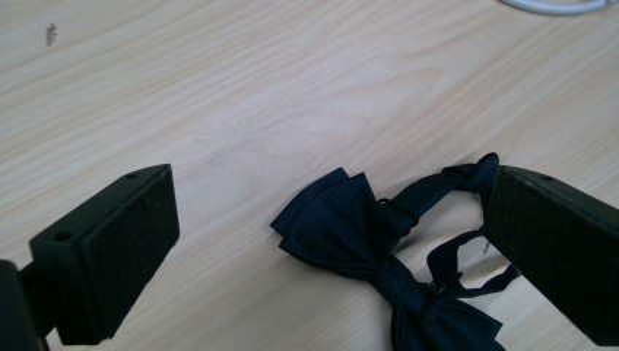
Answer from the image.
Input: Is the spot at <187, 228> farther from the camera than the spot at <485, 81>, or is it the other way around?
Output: The spot at <485, 81> sits farther back.
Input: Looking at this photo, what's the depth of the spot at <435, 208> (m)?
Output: 0.169 metres or so.
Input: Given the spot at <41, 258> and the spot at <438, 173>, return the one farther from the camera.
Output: The spot at <438, 173>.
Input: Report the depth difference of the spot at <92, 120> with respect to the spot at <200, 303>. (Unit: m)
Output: That's about 0.024 metres.
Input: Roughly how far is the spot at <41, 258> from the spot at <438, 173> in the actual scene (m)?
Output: The distance is about 0.168 metres.
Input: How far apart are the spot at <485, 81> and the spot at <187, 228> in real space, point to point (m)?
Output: roughly 0.191 metres
